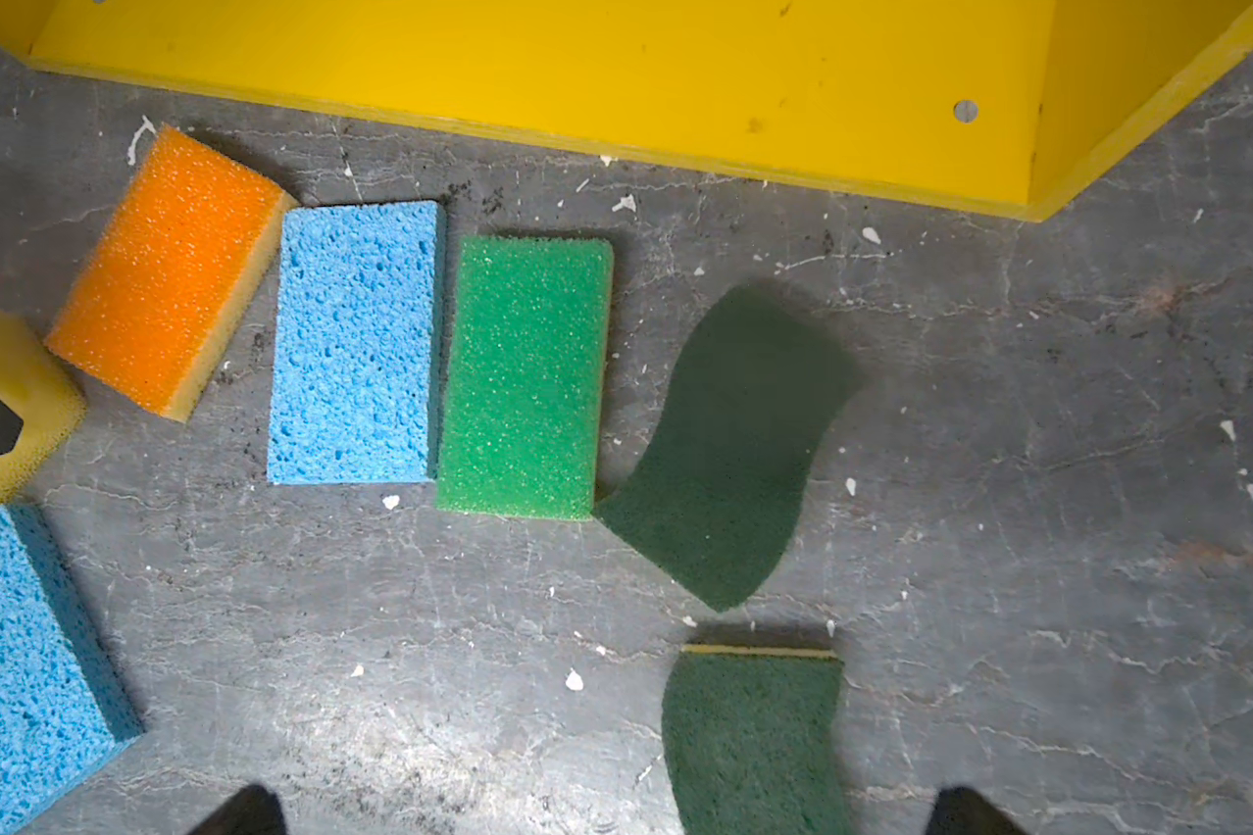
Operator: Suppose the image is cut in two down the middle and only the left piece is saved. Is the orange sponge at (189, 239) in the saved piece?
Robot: yes
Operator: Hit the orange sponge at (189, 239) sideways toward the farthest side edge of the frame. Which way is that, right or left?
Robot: right
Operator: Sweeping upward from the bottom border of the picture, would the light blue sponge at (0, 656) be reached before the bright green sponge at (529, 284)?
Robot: yes
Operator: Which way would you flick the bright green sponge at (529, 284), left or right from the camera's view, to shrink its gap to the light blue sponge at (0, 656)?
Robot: left
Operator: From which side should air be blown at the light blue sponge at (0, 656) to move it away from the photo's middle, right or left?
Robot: right
